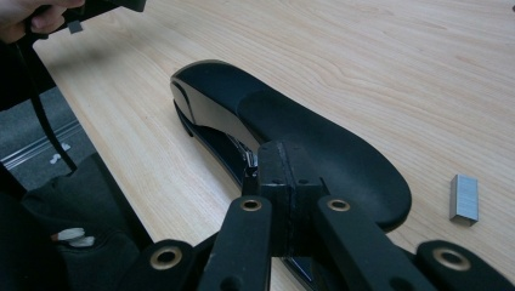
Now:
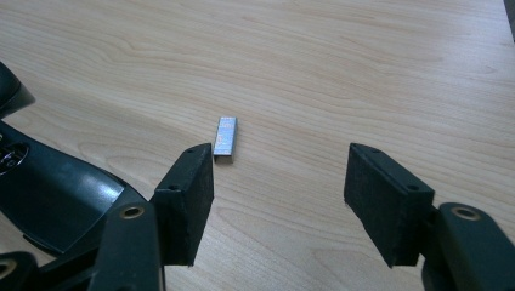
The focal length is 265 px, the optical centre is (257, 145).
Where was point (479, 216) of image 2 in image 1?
on the gripper
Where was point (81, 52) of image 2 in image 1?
[297, 70]
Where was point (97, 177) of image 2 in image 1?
hidden
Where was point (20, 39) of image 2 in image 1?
[245, 49]
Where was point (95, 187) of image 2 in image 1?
hidden
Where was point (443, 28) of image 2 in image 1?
out of view
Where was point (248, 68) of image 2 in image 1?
[472, 120]
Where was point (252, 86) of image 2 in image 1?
[480, 143]
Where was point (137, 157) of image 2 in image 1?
hidden
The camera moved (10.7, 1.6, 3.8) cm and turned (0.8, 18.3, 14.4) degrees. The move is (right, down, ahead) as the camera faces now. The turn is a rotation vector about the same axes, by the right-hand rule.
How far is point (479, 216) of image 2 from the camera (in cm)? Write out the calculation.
Match in image 1: it moves with the camera, so can't triangulate
Depth: about 6.4 cm
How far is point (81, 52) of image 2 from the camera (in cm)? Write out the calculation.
Match in image 1: (297, 70)
Lens distortion: small
With the camera's turn undone = (297, 70) rotated by (-0.8, -18.3, -14.4) degrees = (193, 76)
Parallax in x = 193 - 81 = 112 px
Pixels from centre = 193 - 257 = -64 px
Depth = (focal length * move right - pixels from centre * move ahead) / parallax = (265 * 10.7 - (-64) * 3.8) / 112 = (2835.5 - (-243.2)) / 112 = 3078.7 / 112 = 27.5 cm
